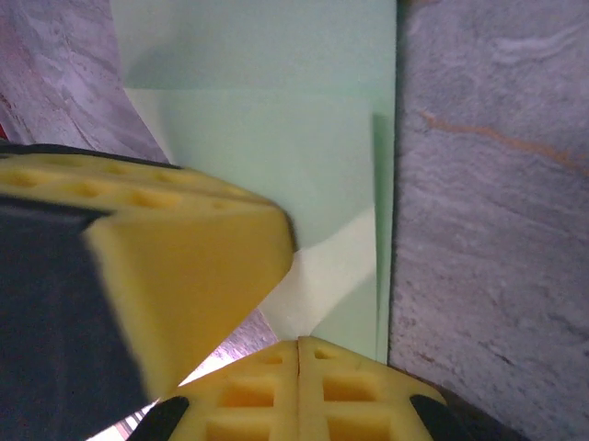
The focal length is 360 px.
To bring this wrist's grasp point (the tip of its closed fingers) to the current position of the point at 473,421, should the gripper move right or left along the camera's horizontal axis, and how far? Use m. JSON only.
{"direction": "right", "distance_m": 0.032}

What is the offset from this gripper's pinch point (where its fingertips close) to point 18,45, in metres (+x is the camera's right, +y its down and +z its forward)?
(-0.149, -0.129, 0.097)

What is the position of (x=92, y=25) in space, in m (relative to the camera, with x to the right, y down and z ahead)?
(-0.071, -0.069, 0.125)

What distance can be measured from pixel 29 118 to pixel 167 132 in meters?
0.173

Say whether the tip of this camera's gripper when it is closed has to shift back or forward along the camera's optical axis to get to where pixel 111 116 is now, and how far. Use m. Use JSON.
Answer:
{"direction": "forward", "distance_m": 0.042}

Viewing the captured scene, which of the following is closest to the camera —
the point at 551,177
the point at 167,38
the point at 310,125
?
the point at 551,177

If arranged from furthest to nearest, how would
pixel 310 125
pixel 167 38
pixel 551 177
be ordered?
1. pixel 167 38
2. pixel 310 125
3. pixel 551 177

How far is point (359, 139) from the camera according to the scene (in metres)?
0.064

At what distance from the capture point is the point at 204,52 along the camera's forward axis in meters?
0.086

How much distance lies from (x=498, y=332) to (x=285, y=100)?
57mm

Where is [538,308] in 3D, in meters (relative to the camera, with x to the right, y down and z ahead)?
(0.036, 0.013, 0.052)

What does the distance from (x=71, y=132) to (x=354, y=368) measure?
17.4cm

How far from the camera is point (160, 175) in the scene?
9.0 cm

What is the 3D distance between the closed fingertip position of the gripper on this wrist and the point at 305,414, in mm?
35

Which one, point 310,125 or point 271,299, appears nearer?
point 310,125

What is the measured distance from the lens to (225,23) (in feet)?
0.256

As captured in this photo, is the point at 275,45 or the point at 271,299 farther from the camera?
the point at 271,299

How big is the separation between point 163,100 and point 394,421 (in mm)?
99

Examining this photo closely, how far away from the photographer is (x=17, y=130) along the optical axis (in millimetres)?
250

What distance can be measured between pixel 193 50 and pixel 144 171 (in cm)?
3.2

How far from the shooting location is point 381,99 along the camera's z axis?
0.059 meters

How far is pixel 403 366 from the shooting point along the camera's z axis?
0.073 meters

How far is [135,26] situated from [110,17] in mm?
18

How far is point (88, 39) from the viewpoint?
13.0 cm

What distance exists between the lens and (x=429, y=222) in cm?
6.0

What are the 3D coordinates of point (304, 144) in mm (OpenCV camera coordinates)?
(2, -15, 73)

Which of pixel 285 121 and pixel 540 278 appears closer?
pixel 540 278
